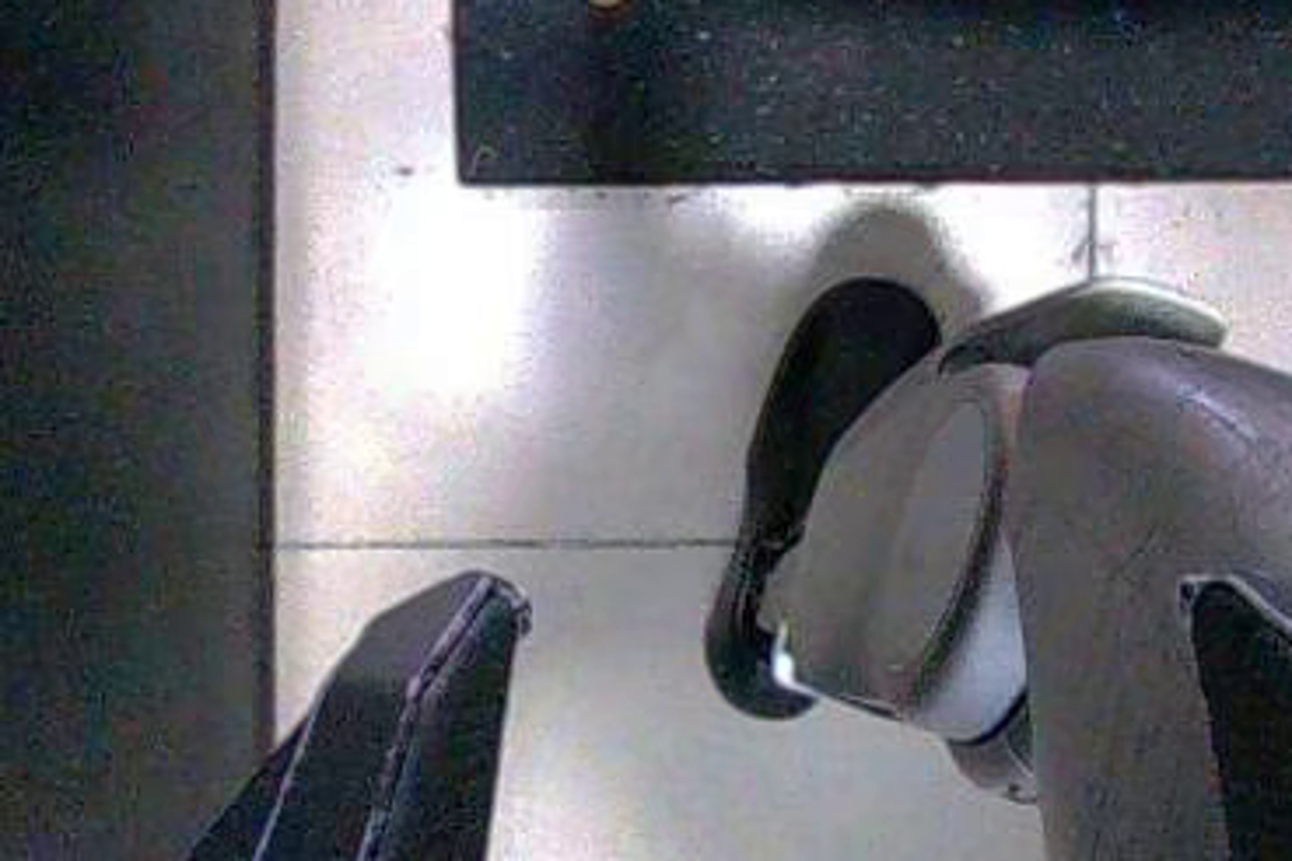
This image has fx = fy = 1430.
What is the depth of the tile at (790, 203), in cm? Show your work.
Real size ≈ 34.4 cm
Edges: (278, 203), (1087, 203)
Apparent size = 1087 - 278 = 809 px
Distance from the camera = focal length × real size / apparent size = 1430 × 34.4 / 809 = 60.8 cm
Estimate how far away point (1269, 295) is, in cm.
61.4
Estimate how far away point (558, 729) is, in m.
0.653
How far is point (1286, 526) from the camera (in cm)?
16.3
